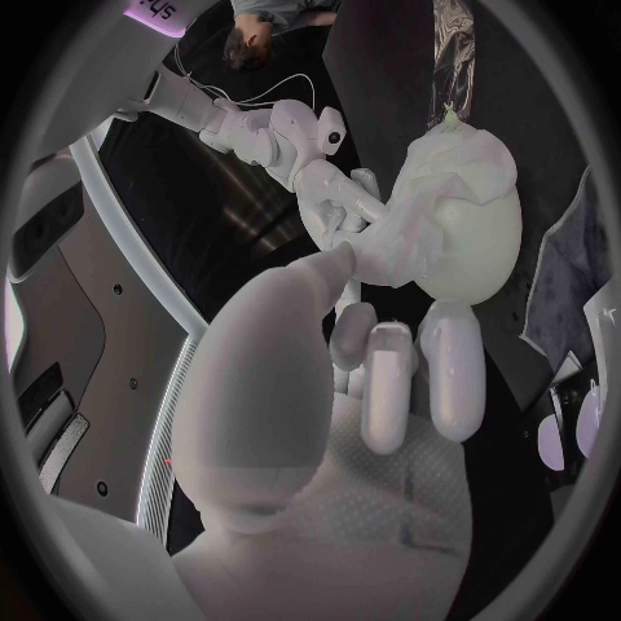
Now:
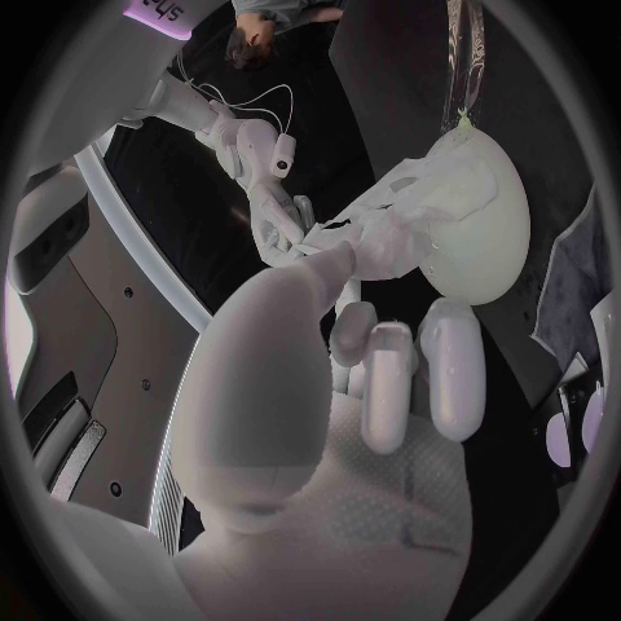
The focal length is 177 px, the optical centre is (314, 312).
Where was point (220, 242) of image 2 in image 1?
[211, 242]
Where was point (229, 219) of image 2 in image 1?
[222, 219]
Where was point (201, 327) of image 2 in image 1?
[190, 327]
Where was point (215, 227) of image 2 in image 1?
[206, 226]
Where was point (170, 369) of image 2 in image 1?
[157, 368]
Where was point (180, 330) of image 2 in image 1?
[168, 329]
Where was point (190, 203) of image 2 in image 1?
[183, 201]
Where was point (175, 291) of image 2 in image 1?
[165, 290]
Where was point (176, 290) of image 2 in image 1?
[166, 289]
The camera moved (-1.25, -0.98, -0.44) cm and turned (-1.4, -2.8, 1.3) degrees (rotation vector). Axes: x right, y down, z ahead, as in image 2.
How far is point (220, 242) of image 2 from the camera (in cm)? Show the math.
In image 1: (211, 242)
Lens distortion: too large to triangulate
Depth by eye ≈ 109.1 cm
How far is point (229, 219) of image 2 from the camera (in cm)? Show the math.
In image 1: (222, 219)
Lens distortion: too large to triangulate
Depth by eye ≈ 100.9 cm
